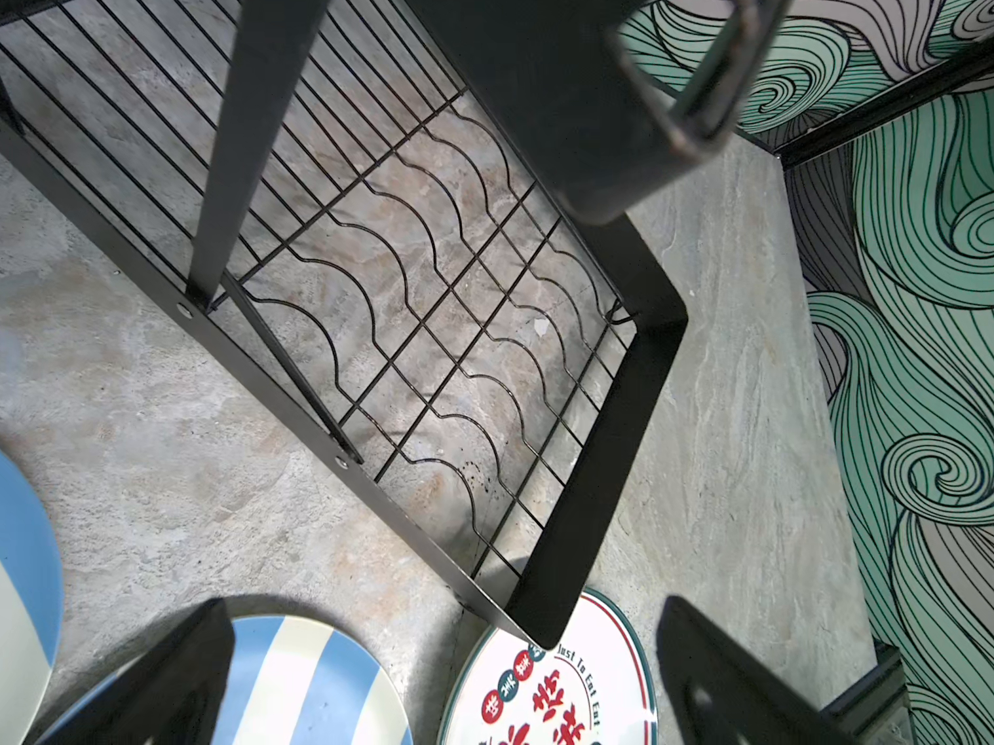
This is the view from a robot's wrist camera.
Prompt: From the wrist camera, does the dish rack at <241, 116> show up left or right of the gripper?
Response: Left!

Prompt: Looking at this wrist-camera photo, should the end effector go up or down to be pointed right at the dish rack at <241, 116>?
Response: Direction: up.

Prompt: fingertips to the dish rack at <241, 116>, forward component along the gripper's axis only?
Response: Around 0.035 m to go.

